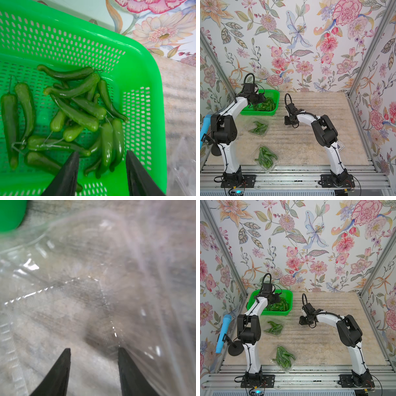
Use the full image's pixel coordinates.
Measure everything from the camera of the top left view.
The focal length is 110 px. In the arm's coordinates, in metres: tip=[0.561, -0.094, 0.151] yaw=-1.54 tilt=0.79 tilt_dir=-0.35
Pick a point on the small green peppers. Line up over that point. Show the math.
Small green peppers: pixel (77, 117)
Going straight down, the gripper lands at: (79, 139)
Offset right in the image ≈ -0.013 m
Offset up in the image ≈ 0.037 m
Image right, in the arm's axes = (cos(yaw), sin(yaw)) = (cos(-1.54), sin(-1.54)) = (0.031, -1.000)
Image up, in the arm's axes = (-sin(yaw), cos(yaw)) = (1.000, 0.031)
Move = offset right * image right + offset up * image up = -0.013 * (0.031, -1.000) + 0.037 * (1.000, 0.031) = (0.037, 0.014) m
Goal = tip + move = (0.561, -0.094) + (0.037, 0.014) = (0.598, -0.080) m
Length of the move = sqrt(0.037^2 + 0.014^2) = 0.040 m
Lined up before moving (within 0.02 m)? 0.040 >= 0.02, so no
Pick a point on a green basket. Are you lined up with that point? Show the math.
Green basket: pixel (156, 101)
Going straight down, the gripper lands at: (79, 139)
Offset right in the image ≈ 0.108 m
Offset up in the image ≈ 0.061 m
Image right, in the arm's axes = (cos(yaw), sin(yaw)) = (cos(-1.54), sin(-1.54)) = (0.031, -1.000)
Image up, in the arm's axes = (-sin(yaw), cos(yaw)) = (1.000, 0.031)
Move = offset right * image right + offset up * image up = 0.108 * (0.031, -1.000) + 0.061 * (1.000, 0.031) = (0.064, -0.106) m
Goal = tip + move = (0.561, -0.094) + (0.064, -0.106) = (0.625, -0.200) m
Length of the move = sqrt(0.064^2 + (-0.106)^2) = 0.124 m
Lined up (within 0.02 m)? 0.124 >= 0.02, so no
